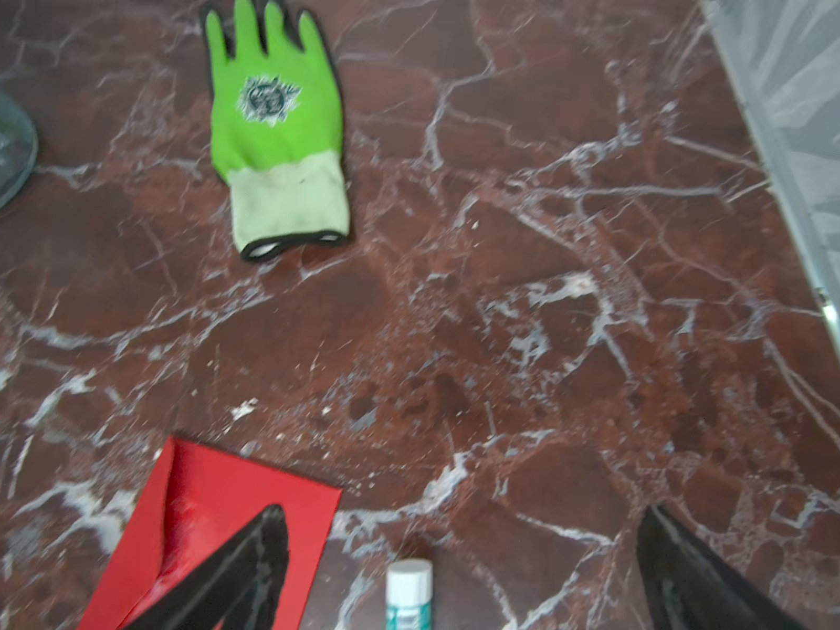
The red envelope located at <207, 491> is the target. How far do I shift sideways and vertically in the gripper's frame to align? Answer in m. 0.148 metres left; 0.089 metres down.
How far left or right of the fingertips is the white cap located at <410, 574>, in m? 0.026 metres left.
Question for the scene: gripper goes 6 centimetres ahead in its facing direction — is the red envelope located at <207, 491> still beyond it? Yes.
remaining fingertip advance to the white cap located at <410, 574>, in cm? 4.6 centimetres.
